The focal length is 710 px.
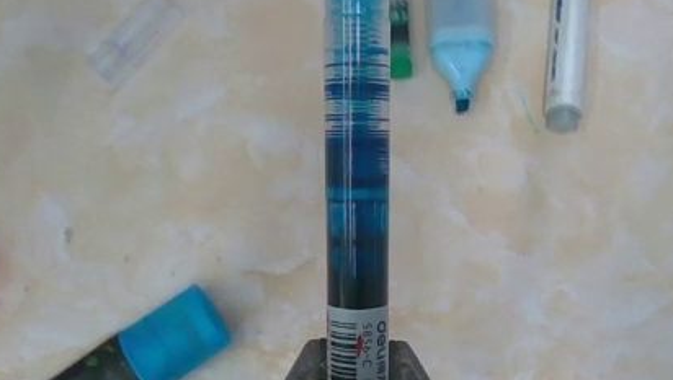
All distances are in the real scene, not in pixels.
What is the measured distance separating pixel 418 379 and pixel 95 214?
0.647 ft

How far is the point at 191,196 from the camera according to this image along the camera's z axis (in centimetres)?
27.4

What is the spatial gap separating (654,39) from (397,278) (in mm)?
131

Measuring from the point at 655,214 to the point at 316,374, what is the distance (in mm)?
178

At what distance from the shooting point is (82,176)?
0.927ft

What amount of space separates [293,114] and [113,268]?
90 mm

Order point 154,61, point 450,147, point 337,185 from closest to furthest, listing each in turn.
1. point 337,185
2. point 450,147
3. point 154,61

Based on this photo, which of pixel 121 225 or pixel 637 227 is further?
pixel 121 225

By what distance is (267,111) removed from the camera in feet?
0.910

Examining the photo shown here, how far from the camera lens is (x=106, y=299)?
0.884 ft

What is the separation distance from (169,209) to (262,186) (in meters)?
0.037

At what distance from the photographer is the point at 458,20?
0.854 ft

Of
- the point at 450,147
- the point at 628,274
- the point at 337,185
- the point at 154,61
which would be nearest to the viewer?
the point at 337,185

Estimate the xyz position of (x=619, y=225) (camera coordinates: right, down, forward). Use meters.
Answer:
(0.102, 0.013, 0.247)

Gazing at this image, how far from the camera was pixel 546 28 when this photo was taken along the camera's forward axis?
0.883ft

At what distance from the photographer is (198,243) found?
0.269 meters

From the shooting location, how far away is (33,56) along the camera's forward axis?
0.978 feet

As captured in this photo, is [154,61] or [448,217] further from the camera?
[154,61]

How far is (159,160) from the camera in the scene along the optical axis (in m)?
0.279

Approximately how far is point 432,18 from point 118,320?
0.531 ft

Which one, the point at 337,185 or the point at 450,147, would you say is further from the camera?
the point at 450,147

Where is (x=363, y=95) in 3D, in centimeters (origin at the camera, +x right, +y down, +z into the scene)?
(0.4, -1.3, 10.4)

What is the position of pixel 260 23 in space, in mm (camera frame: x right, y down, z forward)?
(-29, -64, 287)
